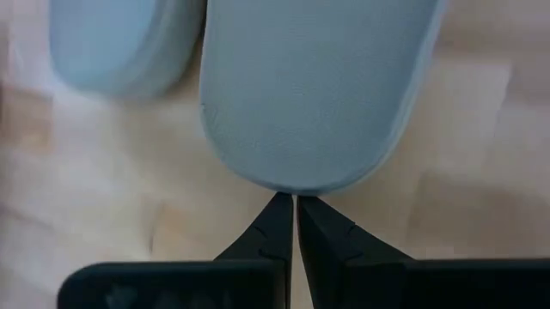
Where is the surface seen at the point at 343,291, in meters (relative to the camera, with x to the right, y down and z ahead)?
(0.015, 0.030, 0.062)

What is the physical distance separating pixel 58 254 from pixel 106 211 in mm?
57

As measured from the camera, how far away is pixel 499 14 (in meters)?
0.093

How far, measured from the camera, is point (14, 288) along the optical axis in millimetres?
205

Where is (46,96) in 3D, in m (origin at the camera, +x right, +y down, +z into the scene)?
(-0.145, -0.037, 0.177)

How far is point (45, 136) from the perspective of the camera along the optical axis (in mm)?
181

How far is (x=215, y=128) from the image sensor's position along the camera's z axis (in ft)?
0.368

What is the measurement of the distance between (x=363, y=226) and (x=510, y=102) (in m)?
0.067

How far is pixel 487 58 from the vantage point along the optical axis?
0.313ft

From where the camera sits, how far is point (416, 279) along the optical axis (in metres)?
0.037

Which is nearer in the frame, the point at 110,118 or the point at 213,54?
the point at 213,54

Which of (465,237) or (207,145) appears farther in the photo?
(207,145)

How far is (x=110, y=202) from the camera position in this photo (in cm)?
16.4

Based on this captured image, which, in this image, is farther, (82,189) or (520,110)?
(82,189)

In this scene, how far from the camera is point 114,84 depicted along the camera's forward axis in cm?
11.8

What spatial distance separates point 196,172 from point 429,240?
0.107 metres

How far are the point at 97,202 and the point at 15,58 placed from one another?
115 mm

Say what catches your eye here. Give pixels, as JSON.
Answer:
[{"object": "grey slide", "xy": [318, 86]}]
